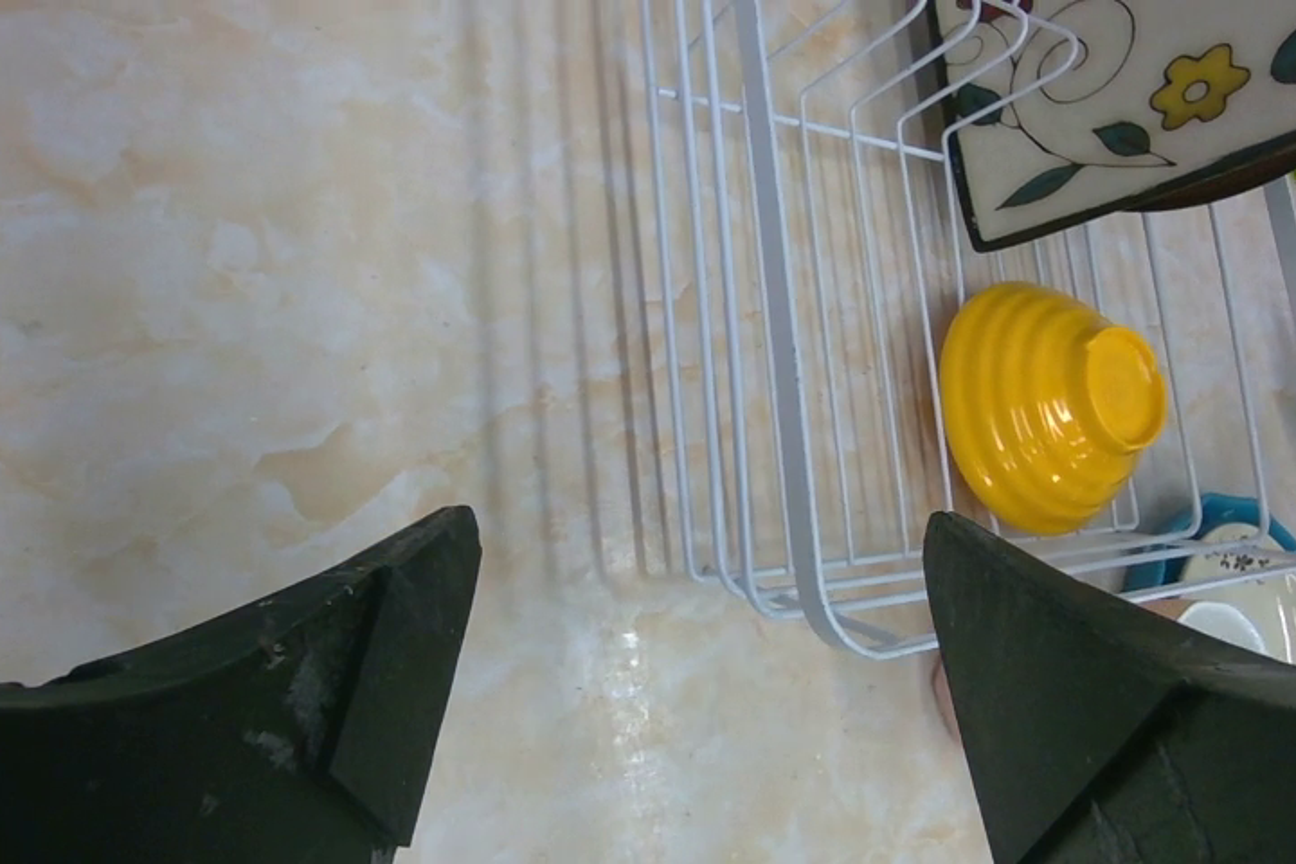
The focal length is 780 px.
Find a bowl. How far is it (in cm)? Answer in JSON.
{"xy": [1055, 400], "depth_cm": 33.3}
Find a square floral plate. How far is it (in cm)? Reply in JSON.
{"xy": [1208, 81], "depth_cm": 31.1}
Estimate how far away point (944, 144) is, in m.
0.384
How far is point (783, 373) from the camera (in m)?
0.209
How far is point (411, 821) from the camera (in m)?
0.117
